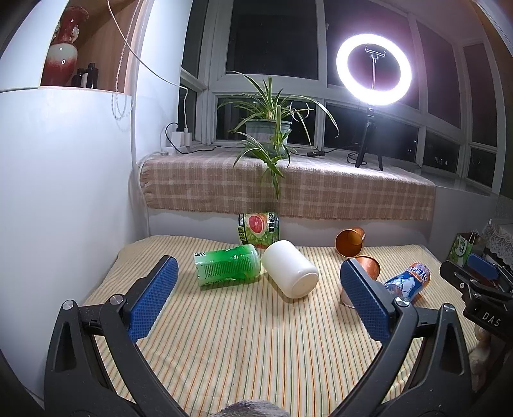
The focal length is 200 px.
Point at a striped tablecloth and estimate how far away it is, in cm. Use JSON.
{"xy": [257, 346], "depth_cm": 22.2}
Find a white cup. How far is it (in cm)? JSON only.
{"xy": [290, 268], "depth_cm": 30.9}
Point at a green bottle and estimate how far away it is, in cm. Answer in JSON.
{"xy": [228, 265], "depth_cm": 33.2}
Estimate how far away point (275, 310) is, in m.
0.291
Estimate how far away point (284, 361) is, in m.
0.199
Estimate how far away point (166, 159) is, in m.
0.509
